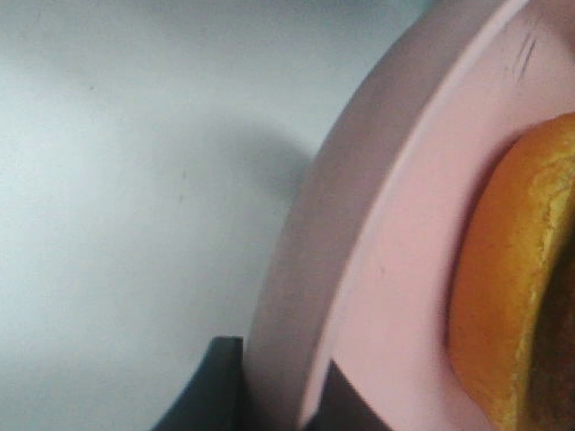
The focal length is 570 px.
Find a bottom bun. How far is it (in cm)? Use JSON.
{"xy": [514, 285], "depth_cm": 14.4}
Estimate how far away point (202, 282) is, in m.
0.259
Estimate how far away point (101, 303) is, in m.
0.224
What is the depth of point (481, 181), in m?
0.155
